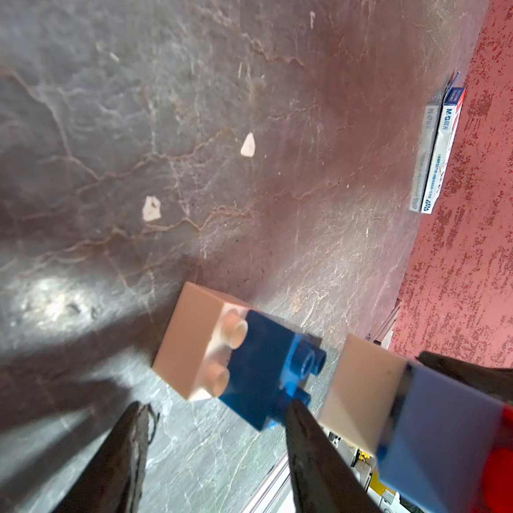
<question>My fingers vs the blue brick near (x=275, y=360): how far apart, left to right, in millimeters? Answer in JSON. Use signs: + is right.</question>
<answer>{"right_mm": 20}</answer>
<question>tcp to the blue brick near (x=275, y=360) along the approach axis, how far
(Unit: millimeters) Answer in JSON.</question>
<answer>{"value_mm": 11}</answer>
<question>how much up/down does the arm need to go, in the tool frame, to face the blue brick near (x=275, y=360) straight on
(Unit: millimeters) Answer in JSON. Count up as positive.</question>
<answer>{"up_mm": 12}</answer>
